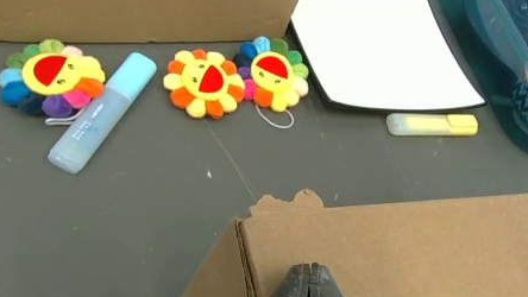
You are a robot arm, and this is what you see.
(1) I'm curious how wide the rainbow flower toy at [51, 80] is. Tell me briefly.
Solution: Maybe 0.068 m.
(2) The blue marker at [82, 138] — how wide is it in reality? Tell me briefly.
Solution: 0.022 m
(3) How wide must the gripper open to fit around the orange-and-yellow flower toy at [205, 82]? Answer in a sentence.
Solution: I'd estimate 0.064 m.
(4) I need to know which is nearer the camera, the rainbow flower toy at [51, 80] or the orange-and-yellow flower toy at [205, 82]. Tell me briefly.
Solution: Closer: the rainbow flower toy
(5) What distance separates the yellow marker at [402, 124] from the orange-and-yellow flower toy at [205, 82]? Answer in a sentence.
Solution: They're about 0.203 m apart.
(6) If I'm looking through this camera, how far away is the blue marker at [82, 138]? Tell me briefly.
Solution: Somewhere near 0.327 m.
